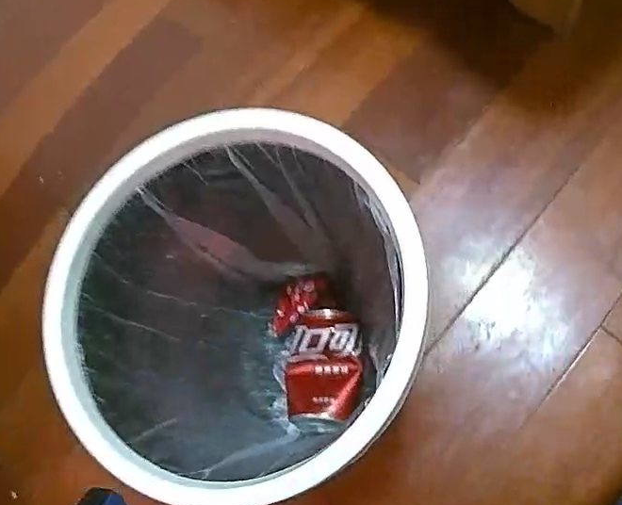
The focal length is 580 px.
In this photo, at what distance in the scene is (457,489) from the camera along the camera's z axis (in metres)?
0.499

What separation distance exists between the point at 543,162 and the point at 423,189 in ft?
0.433

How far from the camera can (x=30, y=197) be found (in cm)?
73.0

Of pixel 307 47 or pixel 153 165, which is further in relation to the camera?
pixel 307 47

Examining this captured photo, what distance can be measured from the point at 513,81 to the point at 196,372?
0.458 m

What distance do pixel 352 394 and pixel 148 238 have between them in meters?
0.220

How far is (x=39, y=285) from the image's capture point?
2.237 feet

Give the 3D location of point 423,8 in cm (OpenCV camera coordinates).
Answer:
(13.2, -30.8, 67.2)

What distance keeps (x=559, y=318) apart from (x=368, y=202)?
0.293 metres

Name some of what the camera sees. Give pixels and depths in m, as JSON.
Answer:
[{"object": "crushed red cola can", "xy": [323, 370], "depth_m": 0.510}, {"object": "small red wrapper", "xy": [301, 299], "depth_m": 0.539}]

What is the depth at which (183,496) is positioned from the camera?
29.6 centimetres

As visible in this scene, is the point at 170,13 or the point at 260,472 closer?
the point at 260,472

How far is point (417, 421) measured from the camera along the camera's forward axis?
528mm

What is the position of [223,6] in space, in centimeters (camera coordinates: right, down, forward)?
(-12.5, -34.2, 74.9)

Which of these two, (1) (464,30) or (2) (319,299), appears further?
(1) (464,30)

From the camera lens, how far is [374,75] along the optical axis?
2.151 ft

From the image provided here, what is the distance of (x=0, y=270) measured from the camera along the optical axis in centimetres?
70.7

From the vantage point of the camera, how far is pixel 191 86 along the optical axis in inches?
28.15
